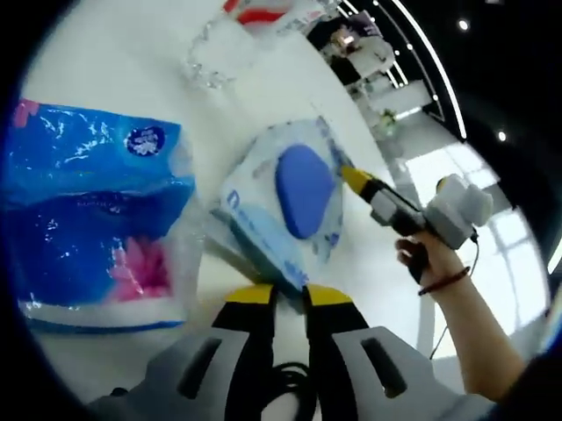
[request] What distance is pixel (267, 110) from the camera at? Measure in millimetres.
[reply] 178
[request] What is the distance between the camera and pixel (215, 142)? Measure in millimetres.
[reply] 118
[request] Compute the depth of pixel (402, 174) in camera coordinates. Measure in millimetres.
[reply] 2378
[request] Along the viewing direction, how far away is pixel (268, 242)? Measure in millimetres.
[reply] 117
[request] Camera-to-pixel (198, 223) range? Measure in millimetres.
[reply] 92
